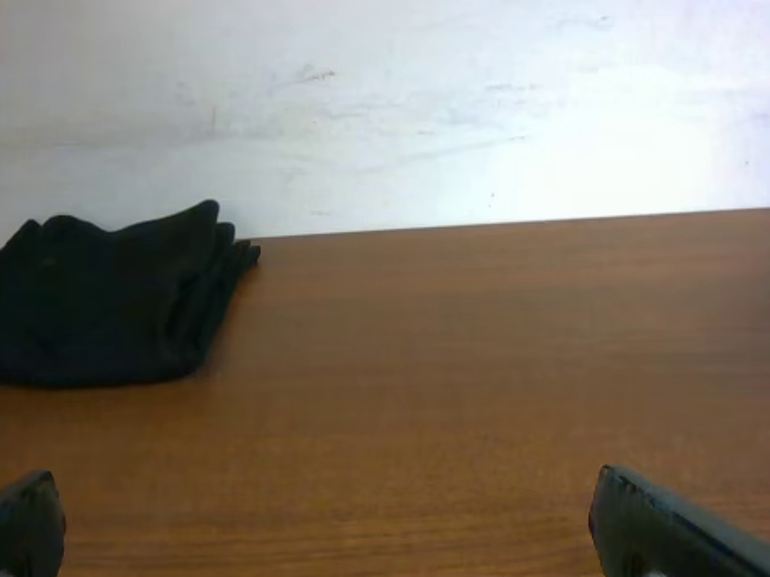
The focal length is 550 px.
The left-right offset of the black garment at 61,307 with respect to the end effector is 9.2 inches to the left.
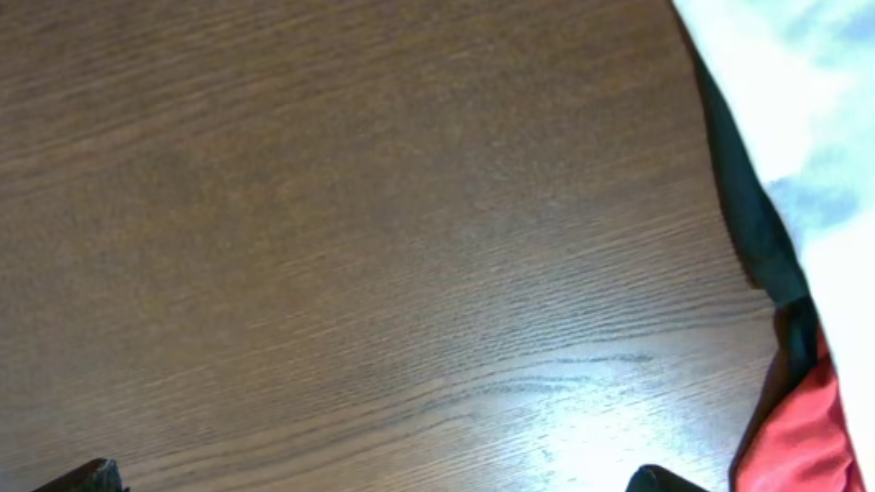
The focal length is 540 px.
The left-right offset of the white cloth at 839,134 with respect to the end effector is 7.9 inches to the right.
